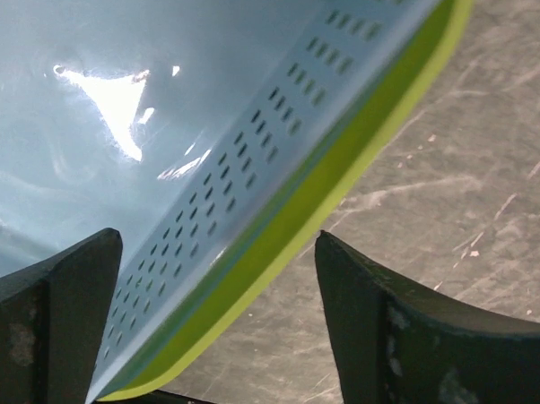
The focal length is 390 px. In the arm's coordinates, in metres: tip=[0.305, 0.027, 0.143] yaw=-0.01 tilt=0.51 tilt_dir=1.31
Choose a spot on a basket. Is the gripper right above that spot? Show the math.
Basket: at (170, 108)
Where the gripper would land: (200, 154)
Offset right in the image ≈ -0.017 m
Offset up in the image ≈ 0.030 m
Image right, in the arm's axes = (cos(yaw), sin(yaw)) = (cos(-0.01), sin(-0.01)) = (1.000, -0.010)
Image up, in the arm's axes = (-sin(yaw), cos(yaw)) = (0.010, 1.000)
Move = offset right · image right + offset up · image up = -0.017 · (1.000, -0.010) + 0.030 · (0.010, 1.000) = (-0.017, 0.030) m
Target = tip + move = (0.305, 0.027) + (-0.017, 0.030) = (0.288, 0.057) m
Length of the move = √((-0.017)² + 0.030²) = 0.034 m
Lined up (within 0.02 m)? 0.034 ≥ 0.02, so no
